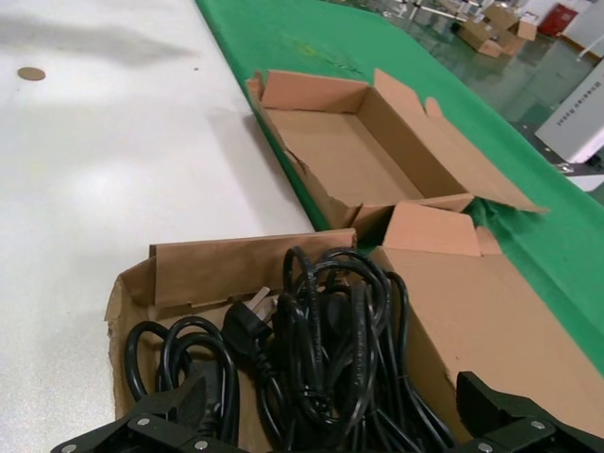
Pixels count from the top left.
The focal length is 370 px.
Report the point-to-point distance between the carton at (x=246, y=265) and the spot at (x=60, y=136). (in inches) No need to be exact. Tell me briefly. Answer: Looks like 10 inches.
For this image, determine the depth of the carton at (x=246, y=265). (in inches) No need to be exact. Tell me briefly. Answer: About 11 inches from the camera.
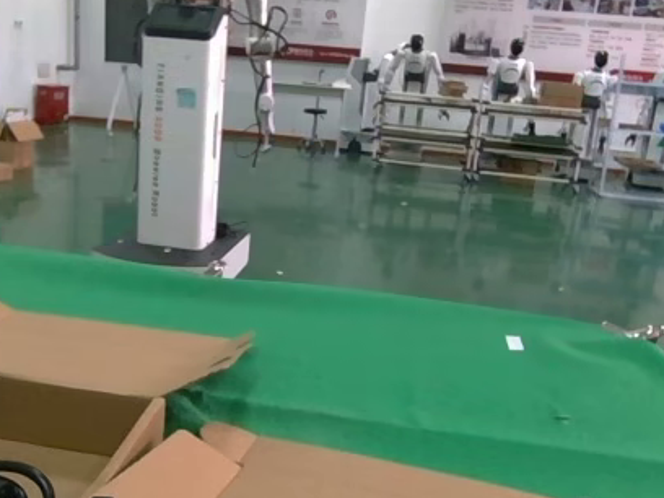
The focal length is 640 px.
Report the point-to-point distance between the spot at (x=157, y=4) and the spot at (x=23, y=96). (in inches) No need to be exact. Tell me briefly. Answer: Looks like 184 inches.
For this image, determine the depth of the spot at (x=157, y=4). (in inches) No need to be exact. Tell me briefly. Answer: About 101 inches from the camera.
